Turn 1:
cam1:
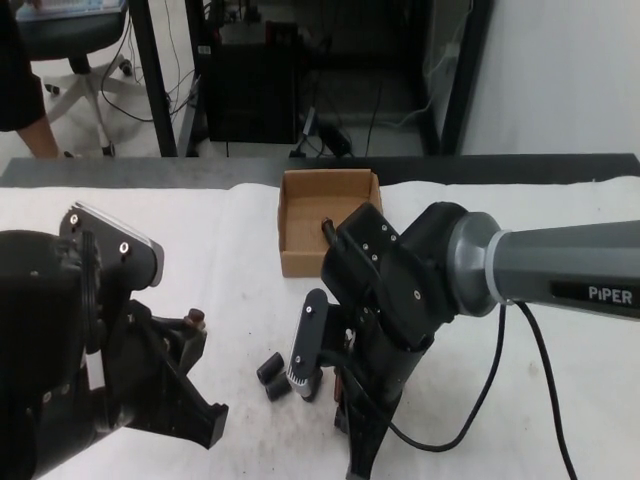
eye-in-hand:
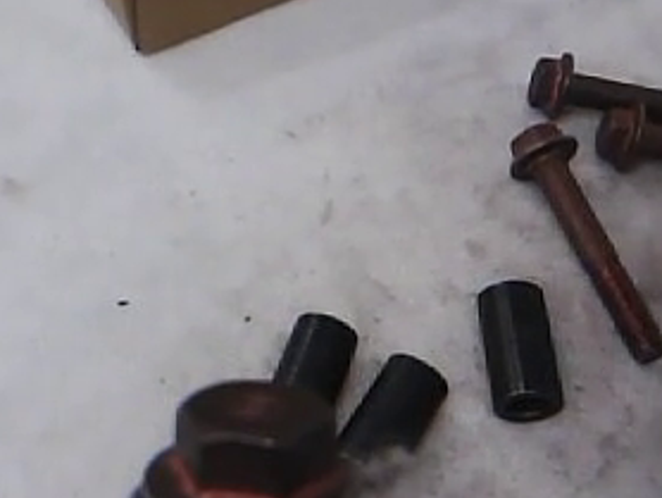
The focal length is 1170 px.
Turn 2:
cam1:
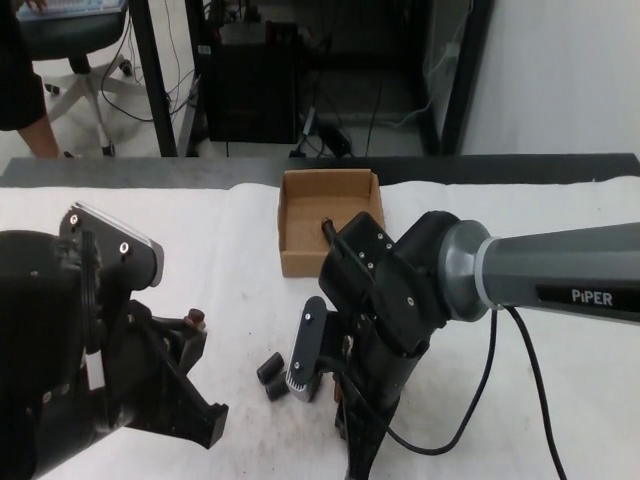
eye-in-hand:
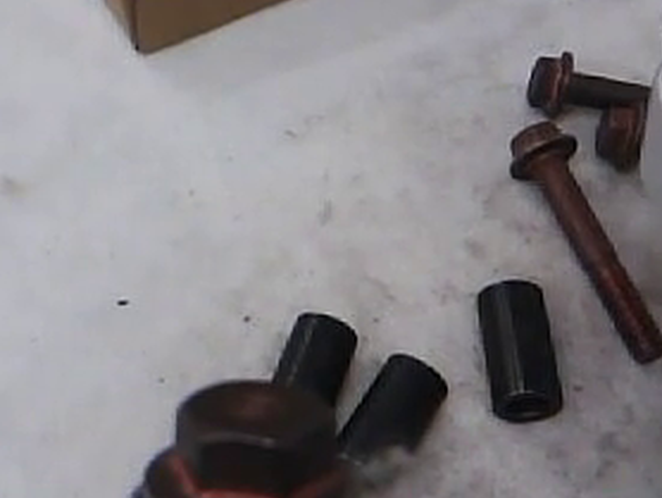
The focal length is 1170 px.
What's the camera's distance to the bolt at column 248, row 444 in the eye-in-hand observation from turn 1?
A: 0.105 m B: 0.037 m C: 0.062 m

A: 0.105 m

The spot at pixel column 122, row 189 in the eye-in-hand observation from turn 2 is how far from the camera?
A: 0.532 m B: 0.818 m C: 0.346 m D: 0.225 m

C: 0.346 m

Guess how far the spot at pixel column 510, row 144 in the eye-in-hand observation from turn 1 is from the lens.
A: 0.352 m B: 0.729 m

A: 0.352 m

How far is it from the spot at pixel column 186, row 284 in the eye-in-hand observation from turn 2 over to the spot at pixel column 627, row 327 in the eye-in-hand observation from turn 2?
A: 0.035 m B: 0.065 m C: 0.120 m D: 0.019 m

C: 0.120 m

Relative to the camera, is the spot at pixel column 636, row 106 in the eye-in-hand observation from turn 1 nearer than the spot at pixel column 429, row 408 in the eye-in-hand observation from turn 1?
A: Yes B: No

B: No

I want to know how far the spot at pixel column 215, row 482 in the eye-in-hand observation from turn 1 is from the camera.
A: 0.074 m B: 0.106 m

B: 0.106 m

